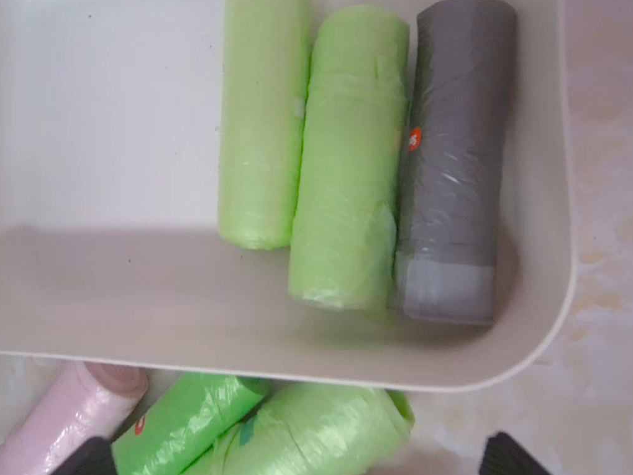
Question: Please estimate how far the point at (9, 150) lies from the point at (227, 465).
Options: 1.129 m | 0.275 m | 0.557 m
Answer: 0.275 m

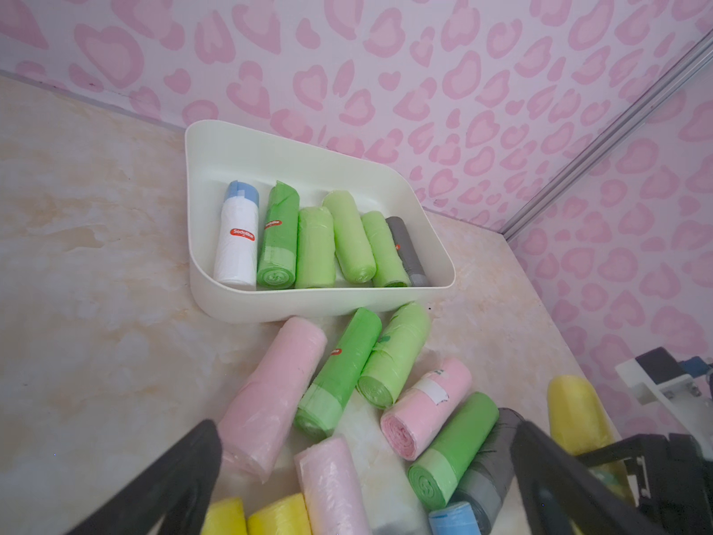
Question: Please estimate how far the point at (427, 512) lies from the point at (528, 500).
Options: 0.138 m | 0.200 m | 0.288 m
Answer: 0.288 m

